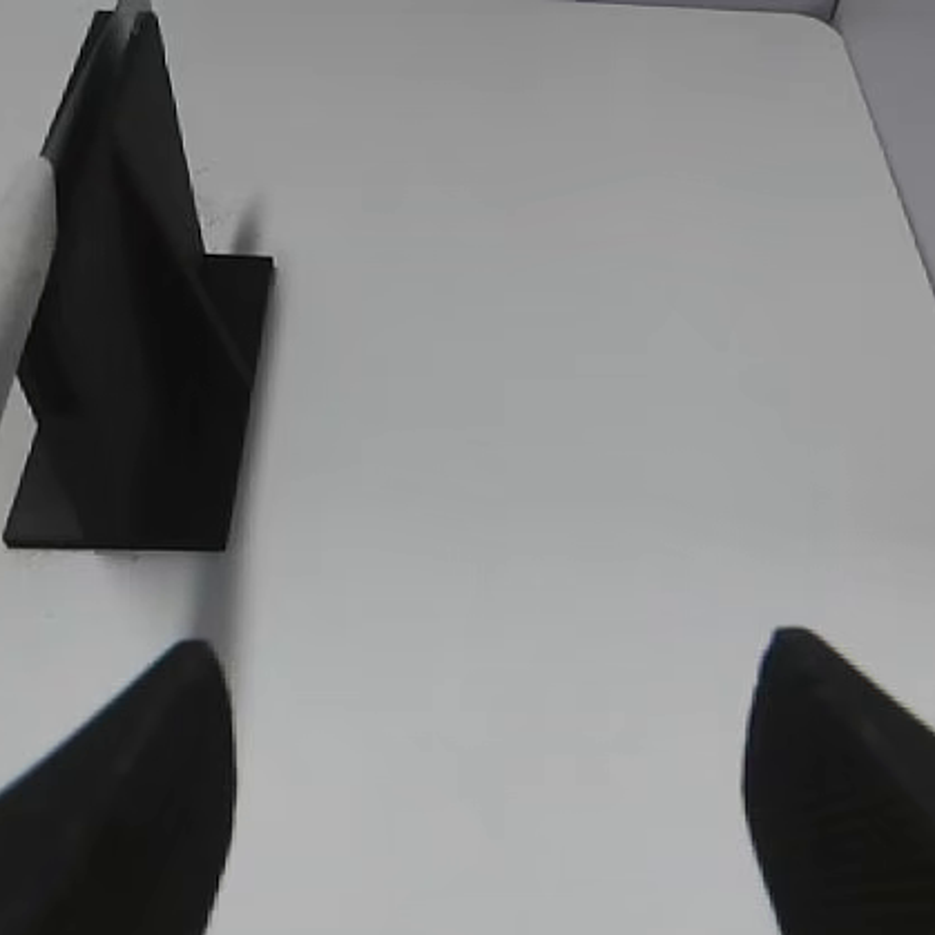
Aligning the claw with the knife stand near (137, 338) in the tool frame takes 11.9 cm left and 3.4 cm down.
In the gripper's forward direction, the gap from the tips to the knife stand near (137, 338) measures 27.0 cm.
